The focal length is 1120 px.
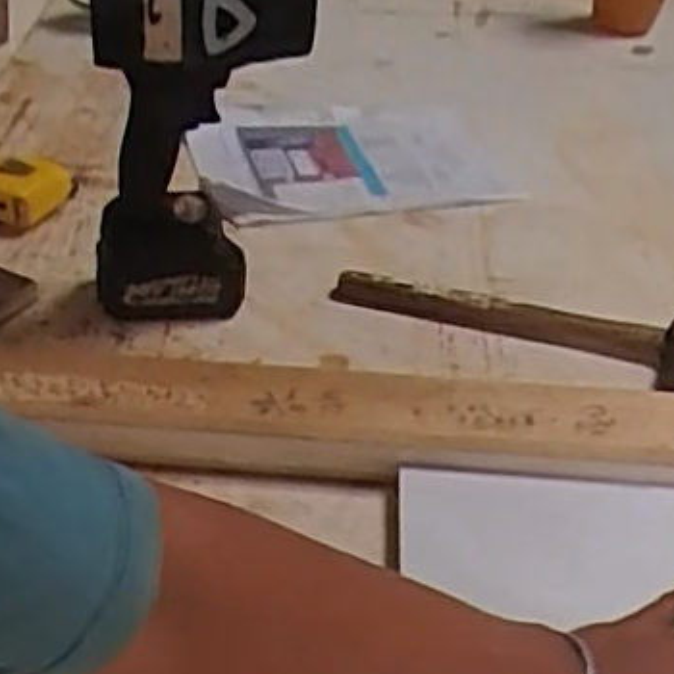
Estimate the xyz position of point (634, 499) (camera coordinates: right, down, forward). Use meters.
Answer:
(0.187, 0.104, 0.720)

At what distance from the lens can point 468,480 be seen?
72.9 centimetres

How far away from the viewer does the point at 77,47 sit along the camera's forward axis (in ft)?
4.347

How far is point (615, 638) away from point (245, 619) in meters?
0.265

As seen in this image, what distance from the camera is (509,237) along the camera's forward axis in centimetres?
107.9

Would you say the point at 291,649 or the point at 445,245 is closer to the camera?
the point at 291,649

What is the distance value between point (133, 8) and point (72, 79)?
0.541 meters

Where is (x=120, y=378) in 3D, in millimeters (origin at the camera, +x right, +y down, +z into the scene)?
(-153, 29, 783)

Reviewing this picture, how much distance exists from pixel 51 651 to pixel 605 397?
0.548 meters

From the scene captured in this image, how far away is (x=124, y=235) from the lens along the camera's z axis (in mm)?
876

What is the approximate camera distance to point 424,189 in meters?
1.130

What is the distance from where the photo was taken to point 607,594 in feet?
2.308

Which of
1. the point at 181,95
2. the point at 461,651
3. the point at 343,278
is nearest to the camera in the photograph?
the point at 461,651

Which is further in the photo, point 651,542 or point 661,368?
point 661,368

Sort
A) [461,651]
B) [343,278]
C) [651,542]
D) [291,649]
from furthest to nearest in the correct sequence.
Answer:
[343,278]
[651,542]
[461,651]
[291,649]

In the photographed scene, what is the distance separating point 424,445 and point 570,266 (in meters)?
0.400

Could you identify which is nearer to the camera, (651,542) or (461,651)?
(461,651)

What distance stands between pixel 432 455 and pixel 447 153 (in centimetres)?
43.1

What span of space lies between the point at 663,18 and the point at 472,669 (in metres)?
1.197

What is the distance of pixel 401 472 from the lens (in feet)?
2.385

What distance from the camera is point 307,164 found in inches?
44.60

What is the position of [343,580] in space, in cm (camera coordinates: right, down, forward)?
(0.3, 9.6, 43.9)

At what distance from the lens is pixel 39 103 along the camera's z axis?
1246 mm
